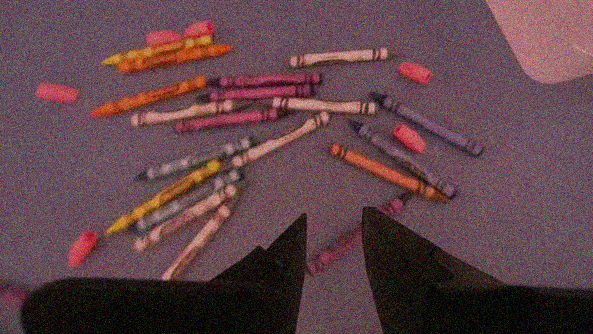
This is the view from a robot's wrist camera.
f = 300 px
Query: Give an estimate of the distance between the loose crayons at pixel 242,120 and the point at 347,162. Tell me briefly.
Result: Approximately 84 mm.
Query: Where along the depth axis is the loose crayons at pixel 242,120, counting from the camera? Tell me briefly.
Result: Roughly 226 mm.
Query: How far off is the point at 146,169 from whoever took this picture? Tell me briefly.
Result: 223 mm from the camera.
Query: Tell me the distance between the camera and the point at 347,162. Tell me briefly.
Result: Estimated at 221 mm.
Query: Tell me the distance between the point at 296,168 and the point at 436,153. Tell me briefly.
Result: The distance is about 104 mm.
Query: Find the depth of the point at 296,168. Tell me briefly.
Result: Depth: 221 mm.
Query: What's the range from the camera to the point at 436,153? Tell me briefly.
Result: Close to 221 mm.
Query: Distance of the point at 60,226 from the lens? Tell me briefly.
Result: Estimated at 215 mm.
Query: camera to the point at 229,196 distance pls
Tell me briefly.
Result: It's roughly 213 mm from the lens.
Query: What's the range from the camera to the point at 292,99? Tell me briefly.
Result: About 228 mm.
